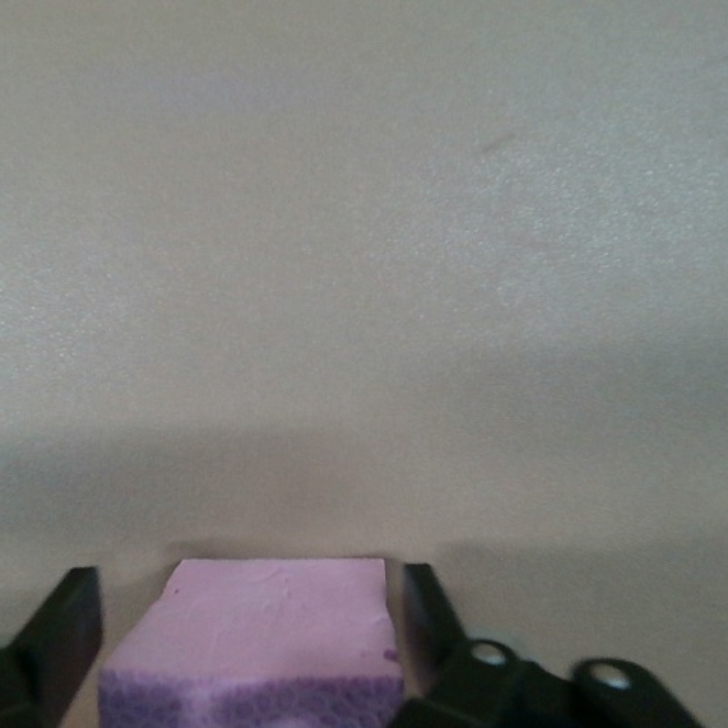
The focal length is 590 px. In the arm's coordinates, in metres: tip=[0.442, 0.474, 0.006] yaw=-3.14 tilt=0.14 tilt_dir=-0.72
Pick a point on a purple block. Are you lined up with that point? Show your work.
Purple block: pixel (266, 643)
Going straight down, the gripper lands at: (253, 580)
Offset right in the picture ≈ 0.009 m
Offset up in the picture ≈ -0.001 m
Picture right, in the arm's axes = (cos(yaw), sin(yaw)) = (cos(-3.14), sin(-3.14)) = (-1.000, -0.002)
Picture up, in the arm's axes = (-sin(yaw), cos(yaw)) = (0.002, -1.000)
Move = offset right · picture right + offset up · picture up = 0.009 · (-1.000, -0.002) + (-0.001) · (0.002, -1.000) = (-0.009, 0.001) m
New position = tip + move = (0.442, 0.474) + (-0.009, 0.001) = (0.433, 0.475) m
Length of the move = √((-0.009)² + 0.001²) = 0.009 m
Lined up (within 0.02 m)? 0.009 < 0.02, so yes
